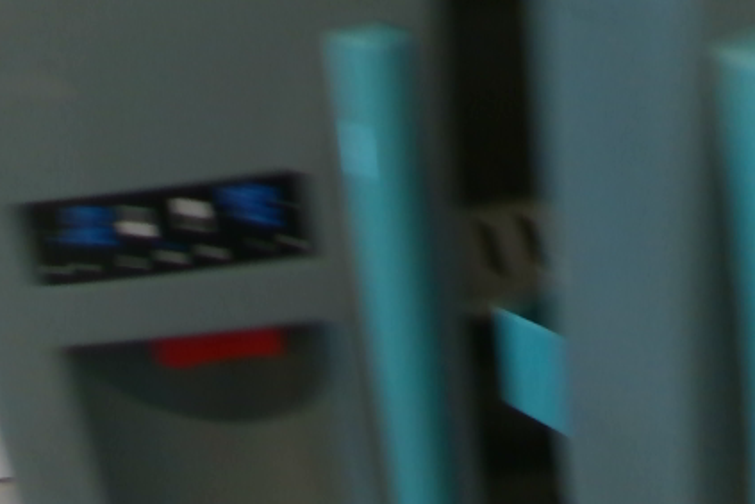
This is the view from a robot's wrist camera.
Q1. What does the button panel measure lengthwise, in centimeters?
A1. 8.5

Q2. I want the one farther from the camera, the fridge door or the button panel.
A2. button panel

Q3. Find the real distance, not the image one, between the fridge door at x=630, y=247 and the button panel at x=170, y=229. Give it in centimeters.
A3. 14.1

